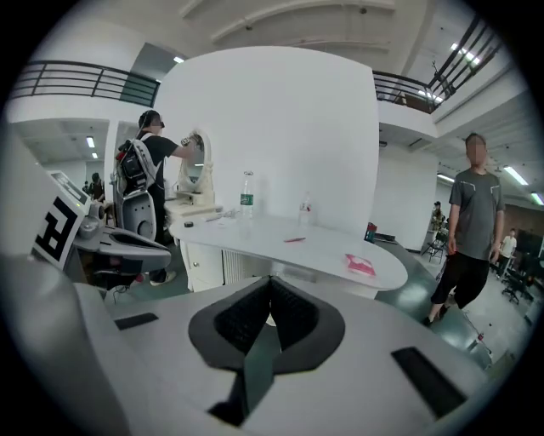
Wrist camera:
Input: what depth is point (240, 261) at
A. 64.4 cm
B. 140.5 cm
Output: A. 64.4 cm
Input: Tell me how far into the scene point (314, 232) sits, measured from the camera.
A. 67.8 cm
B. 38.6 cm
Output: A. 67.8 cm
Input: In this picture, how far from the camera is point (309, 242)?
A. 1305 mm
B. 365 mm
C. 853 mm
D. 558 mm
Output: D. 558 mm
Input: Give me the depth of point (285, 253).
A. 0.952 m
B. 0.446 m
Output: B. 0.446 m
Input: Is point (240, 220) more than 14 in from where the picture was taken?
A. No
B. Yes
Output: B. Yes
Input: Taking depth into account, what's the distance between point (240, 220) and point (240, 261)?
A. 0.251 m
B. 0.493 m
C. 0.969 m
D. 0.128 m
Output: A. 0.251 m
